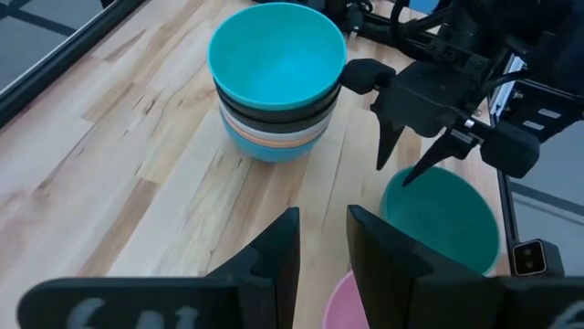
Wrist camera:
1. Tell me the sideways distance I'd have to cover to line up with the black bowl seen at (288,115). Roughly is fine.
Left: 17 millimeters.
2. Tell me the sideways distance I'd have to cover to line up with the cyan bowl seen at (436,209).
A. left: 187 millimeters B. right: 187 millimeters
B
3. Tell me the sideways distance I'd have to cover to line up with the cyan-blue bowl seen at (276,47).
A. left: 33 millimeters B. right: 33 millimeters
A
4. Depth to the black bowl seen at (288,115), please.
A. 205 millimeters B. 439 millimeters C. 300 millimeters
C
5. Forward gap along the gripper's pointing direction between gripper tips and the cyan-blue bowl seen at (276,47)?
A. 609 millimeters B. 291 millimeters
B
6. The cyan bowl seen at (436,209) — depth?
A. 120 millimeters B. 413 millimeters C. 222 millimeters D. 64 millimeters
B
